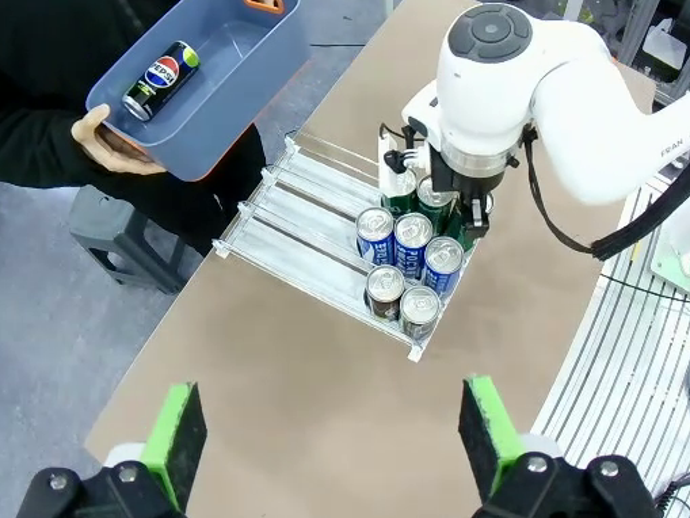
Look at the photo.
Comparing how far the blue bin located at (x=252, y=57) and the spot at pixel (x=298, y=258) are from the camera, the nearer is the blue bin located at (x=252, y=57).
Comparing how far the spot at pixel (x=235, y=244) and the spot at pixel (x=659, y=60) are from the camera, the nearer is the spot at pixel (x=235, y=244).
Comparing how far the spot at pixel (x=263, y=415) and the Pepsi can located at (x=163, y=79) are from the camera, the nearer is the Pepsi can located at (x=163, y=79).
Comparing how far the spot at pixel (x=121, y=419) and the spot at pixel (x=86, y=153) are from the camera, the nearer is the spot at pixel (x=86, y=153).
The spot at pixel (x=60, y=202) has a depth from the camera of 1.96 metres.
